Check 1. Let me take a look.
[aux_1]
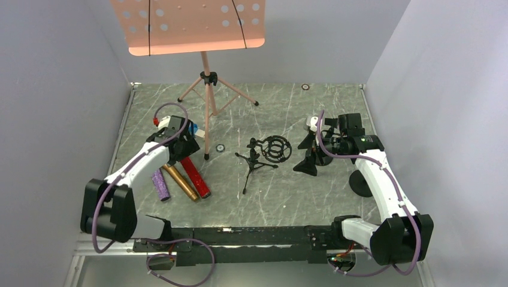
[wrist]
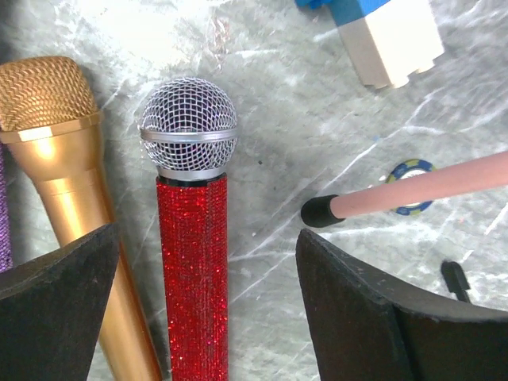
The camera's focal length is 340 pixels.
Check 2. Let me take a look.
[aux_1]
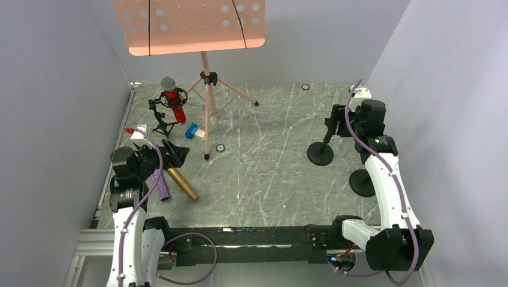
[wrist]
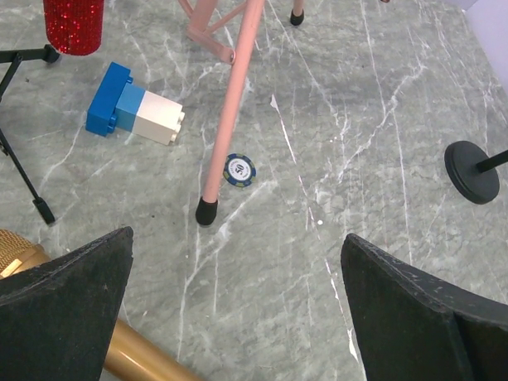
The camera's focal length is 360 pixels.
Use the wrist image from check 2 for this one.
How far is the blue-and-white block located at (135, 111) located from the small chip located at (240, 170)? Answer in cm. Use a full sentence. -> The distance of the blue-and-white block located at (135, 111) from the small chip located at (240, 170) is about 12.6 cm.
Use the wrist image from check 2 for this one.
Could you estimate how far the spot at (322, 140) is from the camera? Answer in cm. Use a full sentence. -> Along the camera's viewing axis, the spot at (322, 140) is 47.3 cm out.
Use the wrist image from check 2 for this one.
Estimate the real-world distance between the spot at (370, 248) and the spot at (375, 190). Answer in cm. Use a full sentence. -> The vector from the spot at (370, 248) to the spot at (375, 190) has a length of 38.2 cm.
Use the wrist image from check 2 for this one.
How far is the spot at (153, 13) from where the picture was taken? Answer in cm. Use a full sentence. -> Along the camera's viewing axis, the spot at (153, 13) is 43.2 cm out.
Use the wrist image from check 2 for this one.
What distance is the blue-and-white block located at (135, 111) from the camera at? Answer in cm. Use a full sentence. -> From the lens, the blue-and-white block located at (135, 111) is about 33.5 cm away.
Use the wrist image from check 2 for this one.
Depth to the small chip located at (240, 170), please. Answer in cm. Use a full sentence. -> The small chip located at (240, 170) is at a depth of 39.7 cm.
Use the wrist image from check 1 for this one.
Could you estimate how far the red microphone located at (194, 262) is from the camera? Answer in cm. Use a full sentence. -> The distance from the camera to the red microphone located at (194, 262) comes out to 18.4 cm.
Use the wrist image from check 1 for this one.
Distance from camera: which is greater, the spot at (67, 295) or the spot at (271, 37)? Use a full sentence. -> Of the spot at (67, 295) and the spot at (271, 37), the one sitting further away is the spot at (271, 37).
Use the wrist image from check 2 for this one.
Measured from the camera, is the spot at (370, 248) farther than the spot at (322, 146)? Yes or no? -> no
